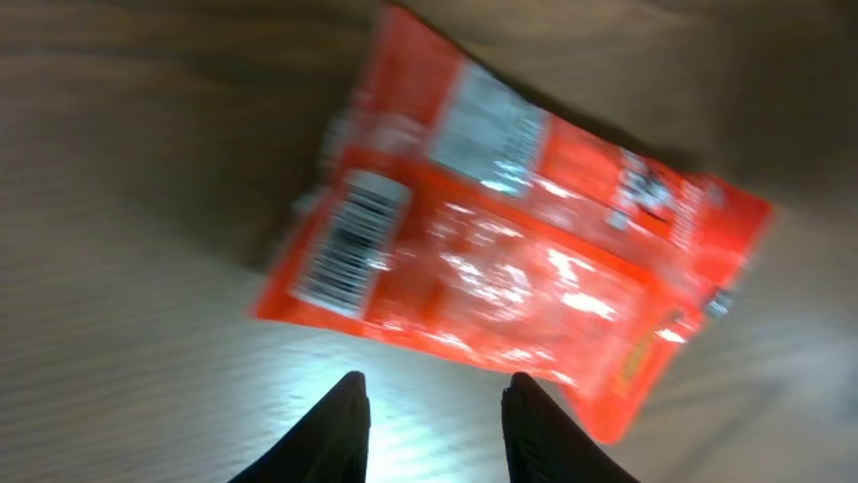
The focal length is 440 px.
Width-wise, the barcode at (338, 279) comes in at 1.8 cm.
